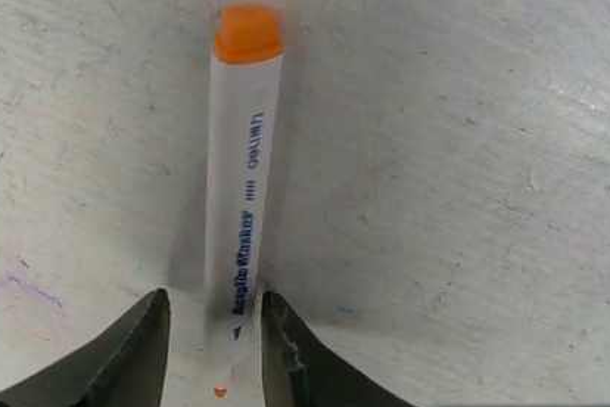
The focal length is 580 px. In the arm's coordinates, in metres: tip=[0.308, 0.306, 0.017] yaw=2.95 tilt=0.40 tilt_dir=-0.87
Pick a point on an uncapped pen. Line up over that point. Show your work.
Uncapped pen: at (242, 176)
Spot straight below the gripper: (214, 307)
Gap right in the image ≈ 0.010 m
Gap up in the image ≈ 0.045 m
Image right, in the arm's axes = (cos(yaw), sin(yaw)) = (cos(2.95), sin(2.95)) = (-0.982, 0.190)
Image up, in the arm's axes = (-sin(yaw), cos(yaw)) = (-0.190, -0.982)
Move = gap right × image right + gap up × image up = 0.010 × (-0.982, 0.190) + 0.045 × (-0.190, -0.982) = (-0.018, -0.042) m
Target = tip + move = (0.308, 0.306) + (-0.018, -0.042) = (0.290, 0.264) m
Length of the move = √((-0.018)² + (-0.042)²) = 0.046 m
Lined up to begin with (within 0.02 m)? 0.046 ≥ 0.02, so no
